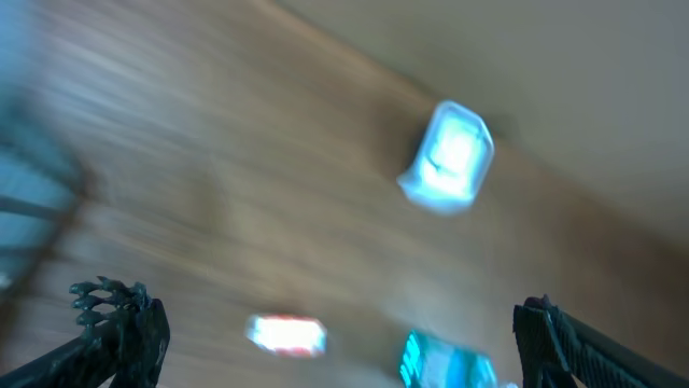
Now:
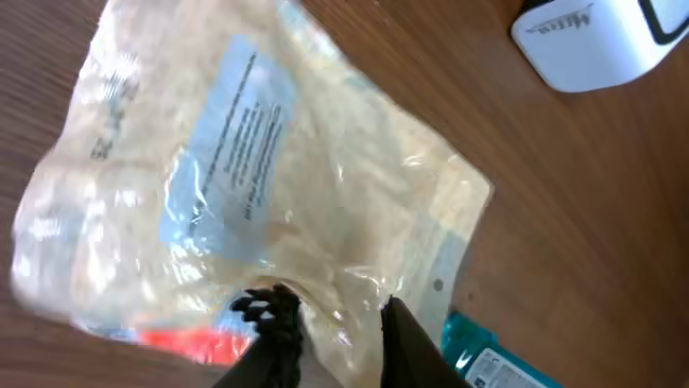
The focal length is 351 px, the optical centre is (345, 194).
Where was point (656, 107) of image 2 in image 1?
[522, 178]
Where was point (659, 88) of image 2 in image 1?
[519, 168]
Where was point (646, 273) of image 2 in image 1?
[577, 282]
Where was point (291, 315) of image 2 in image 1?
on the gripper
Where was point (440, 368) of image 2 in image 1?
on the gripper
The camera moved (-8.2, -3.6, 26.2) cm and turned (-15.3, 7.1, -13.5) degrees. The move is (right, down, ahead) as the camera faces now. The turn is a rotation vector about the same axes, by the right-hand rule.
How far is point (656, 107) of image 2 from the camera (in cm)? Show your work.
In image 1: (522, 178)
Lens distortion: small
Without the rotation = (522, 178) rotated by (15.3, -7.1, 13.5) degrees = (485, 122)
Shift in x = 485 - 656 = -171 px
Pixels from centre = 485 - 345 = 140 px
Depth = (focal length · move right - pixels from centre · move ahead) / shift = (351 · (-8.2) - 140 · 26.2) / (-171) = (-2878.2 - 3668) / (-171) = -6546.2 / (-171) = 38.3 cm
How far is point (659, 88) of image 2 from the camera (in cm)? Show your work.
In image 1: (519, 168)
Lens distortion: small
Without the rotation = (519, 168) rotated by (15.3, -7.1, 13.5) degrees = (486, 111)
Shift in x = 486 - 659 = -173 px
Pixels from centre = 486 - 345 = 141 px
Depth = (focal length · move right - pixels from centre · move ahead) / shift = (351 · (-8.2) - 141 · 26.2) / (-173) = (-2878.2 - 3694.2) / (-173) = -6572.4 / (-173) = 38.0 cm
